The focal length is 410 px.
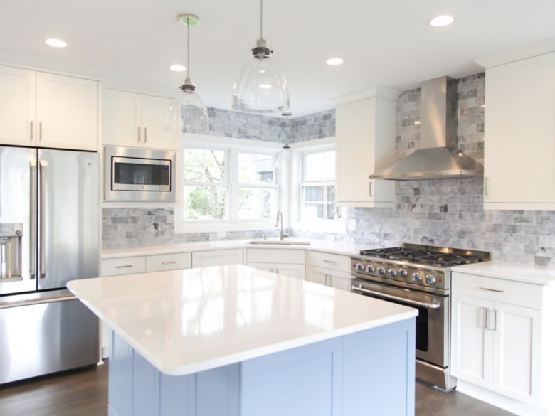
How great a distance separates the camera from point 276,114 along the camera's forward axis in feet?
16.9

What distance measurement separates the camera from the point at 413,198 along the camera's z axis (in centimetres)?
405

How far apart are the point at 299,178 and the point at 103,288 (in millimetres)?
3621

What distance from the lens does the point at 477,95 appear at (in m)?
3.55

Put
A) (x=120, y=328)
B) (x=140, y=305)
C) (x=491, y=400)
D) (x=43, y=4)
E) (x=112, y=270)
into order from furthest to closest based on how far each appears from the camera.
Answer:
(x=112, y=270)
(x=491, y=400)
(x=43, y=4)
(x=140, y=305)
(x=120, y=328)

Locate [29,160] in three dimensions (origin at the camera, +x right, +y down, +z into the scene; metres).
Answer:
(-1.91, -0.37, 3.09)

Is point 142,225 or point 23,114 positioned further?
point 142,225

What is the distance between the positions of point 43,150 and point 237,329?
2.51 m

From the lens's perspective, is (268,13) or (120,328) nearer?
(120,328)

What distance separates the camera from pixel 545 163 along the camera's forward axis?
9.39 ft

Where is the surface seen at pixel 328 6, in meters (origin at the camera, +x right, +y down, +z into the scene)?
(0.28, -1.13, 2.30)

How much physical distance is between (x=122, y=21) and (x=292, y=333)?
2.13 metres

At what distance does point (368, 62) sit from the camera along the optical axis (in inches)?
130

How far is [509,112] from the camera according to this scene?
3055mm

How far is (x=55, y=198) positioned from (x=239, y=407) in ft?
8.44

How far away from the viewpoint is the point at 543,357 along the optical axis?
2654 mm

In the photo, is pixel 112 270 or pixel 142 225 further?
pixel 142 225

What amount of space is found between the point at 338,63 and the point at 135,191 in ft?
7.02

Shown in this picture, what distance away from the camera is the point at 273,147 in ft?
17.6

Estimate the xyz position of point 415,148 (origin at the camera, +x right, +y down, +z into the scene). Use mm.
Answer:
(1353, -582, 4076)

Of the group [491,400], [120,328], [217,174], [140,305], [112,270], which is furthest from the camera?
[217,174]

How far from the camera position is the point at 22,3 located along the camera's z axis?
7.34 feet

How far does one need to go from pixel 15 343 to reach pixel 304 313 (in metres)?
2.54
